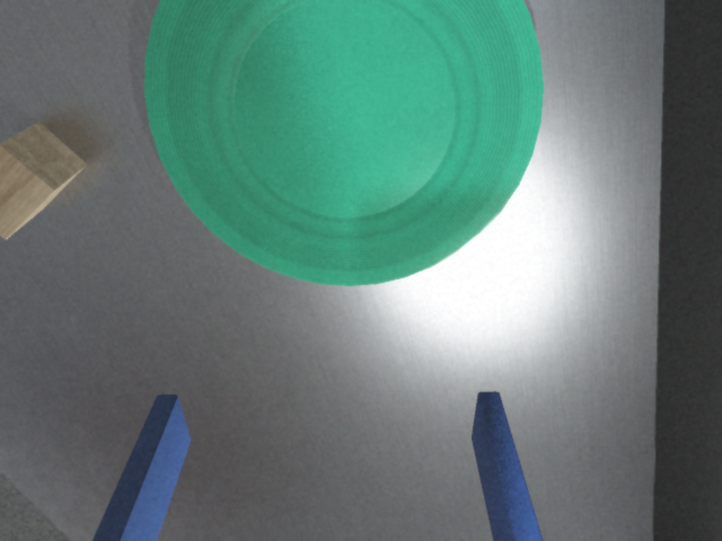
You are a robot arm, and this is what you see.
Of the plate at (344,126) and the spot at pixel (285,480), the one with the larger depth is the spot at pixel (285,480).
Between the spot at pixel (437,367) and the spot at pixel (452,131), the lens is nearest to the spot at pixel (452,131).
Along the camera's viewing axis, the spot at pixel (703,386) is fifty-five centimetres out.
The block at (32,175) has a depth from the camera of thirty-five centimetres.
